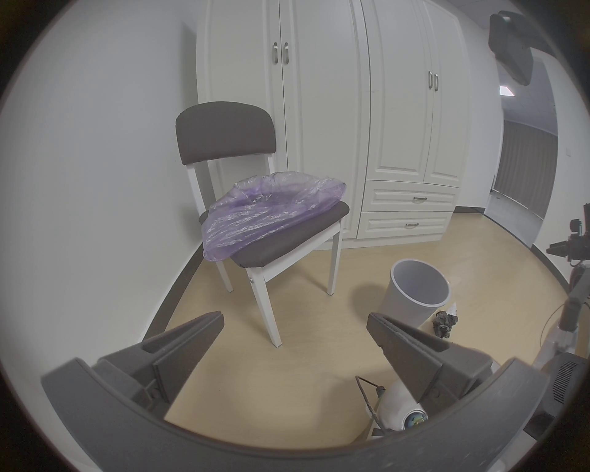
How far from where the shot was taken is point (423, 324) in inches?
20.18

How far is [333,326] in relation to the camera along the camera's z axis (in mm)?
575

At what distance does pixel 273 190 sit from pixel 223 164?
1.317 feet

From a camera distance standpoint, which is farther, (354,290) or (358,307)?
(354,290)

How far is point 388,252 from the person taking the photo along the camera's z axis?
3.115 feet

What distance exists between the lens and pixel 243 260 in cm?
27.8

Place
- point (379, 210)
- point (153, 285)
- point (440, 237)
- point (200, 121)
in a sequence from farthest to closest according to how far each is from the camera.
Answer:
point (440, 237), point (379, 210), point (153, 285), point (200, 121)

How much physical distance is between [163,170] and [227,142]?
17.57 inches

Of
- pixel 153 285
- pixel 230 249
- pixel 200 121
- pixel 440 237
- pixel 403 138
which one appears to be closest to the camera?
pixel 230 249

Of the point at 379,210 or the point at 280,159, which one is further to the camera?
the point at 379,210

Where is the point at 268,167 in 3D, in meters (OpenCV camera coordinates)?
(-0.113, -0.305, 0.666)

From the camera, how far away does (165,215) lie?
2.145ft

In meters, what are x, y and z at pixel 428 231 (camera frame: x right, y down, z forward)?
(0.972, -0.039, 0.944)

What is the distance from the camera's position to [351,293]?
0.710 metres

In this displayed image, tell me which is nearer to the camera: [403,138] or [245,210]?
[245,210]

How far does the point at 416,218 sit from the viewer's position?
2.906ft

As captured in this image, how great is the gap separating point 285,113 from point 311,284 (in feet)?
2.660

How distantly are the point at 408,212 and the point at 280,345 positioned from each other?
3.300ft

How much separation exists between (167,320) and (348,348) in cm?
79.6

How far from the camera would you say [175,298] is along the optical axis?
2.163ft

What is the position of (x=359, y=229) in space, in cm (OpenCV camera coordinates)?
(39.6, -4.5, 92.2)

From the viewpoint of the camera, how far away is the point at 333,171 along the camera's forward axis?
2.424 ft

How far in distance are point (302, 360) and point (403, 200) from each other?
95.9 centimetres
